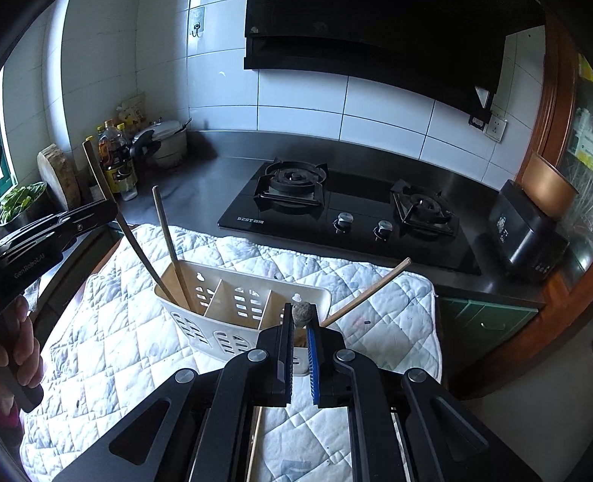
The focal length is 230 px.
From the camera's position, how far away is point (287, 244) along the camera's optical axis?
0.544 m

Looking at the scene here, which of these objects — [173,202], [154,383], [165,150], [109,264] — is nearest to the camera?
[154,383]

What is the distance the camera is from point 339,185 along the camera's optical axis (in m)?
0.786

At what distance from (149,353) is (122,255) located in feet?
0.903

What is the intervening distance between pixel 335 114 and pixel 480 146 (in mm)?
616

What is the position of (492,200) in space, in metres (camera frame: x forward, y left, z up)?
(0.766, -0.887, 0.198)

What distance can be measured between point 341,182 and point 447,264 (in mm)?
451

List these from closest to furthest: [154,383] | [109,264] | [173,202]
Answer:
[154,383]
[109,264]
[173,202]

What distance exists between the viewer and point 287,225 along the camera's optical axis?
0.594m

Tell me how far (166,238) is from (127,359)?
238 mm

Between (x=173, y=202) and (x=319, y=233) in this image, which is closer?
(x=319, y=233)

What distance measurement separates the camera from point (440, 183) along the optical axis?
80.6 cm

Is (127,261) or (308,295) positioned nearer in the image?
(308,295)

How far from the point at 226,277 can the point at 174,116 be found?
39.03 inches

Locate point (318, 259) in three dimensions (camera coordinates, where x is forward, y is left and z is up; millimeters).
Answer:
(474, -44, -38)

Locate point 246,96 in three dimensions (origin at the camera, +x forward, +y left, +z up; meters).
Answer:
(0.775, 0.195, 0.575)

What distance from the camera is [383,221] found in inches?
23.16

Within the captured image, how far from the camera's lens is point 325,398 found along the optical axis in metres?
0.059

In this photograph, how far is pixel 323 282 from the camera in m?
0.427

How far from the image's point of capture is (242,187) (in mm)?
731

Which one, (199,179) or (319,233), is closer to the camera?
(319,233)

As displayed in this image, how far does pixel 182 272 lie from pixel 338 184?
2.102 ft

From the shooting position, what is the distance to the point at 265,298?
0.272m
